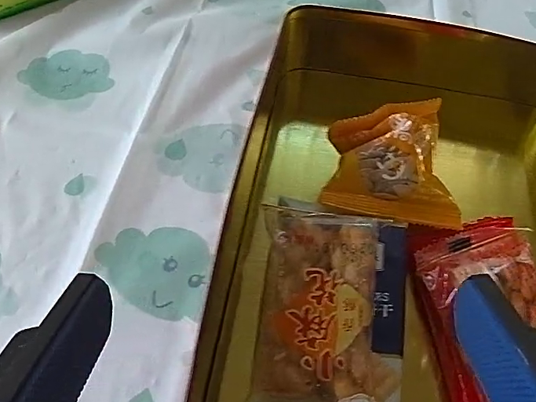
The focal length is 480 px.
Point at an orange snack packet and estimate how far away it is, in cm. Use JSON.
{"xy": [384, 177], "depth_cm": 21.5}
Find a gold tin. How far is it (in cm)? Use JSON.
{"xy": [523, 137], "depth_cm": 27.0}
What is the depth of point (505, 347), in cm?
8.5
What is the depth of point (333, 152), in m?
0.258
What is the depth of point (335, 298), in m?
0.168
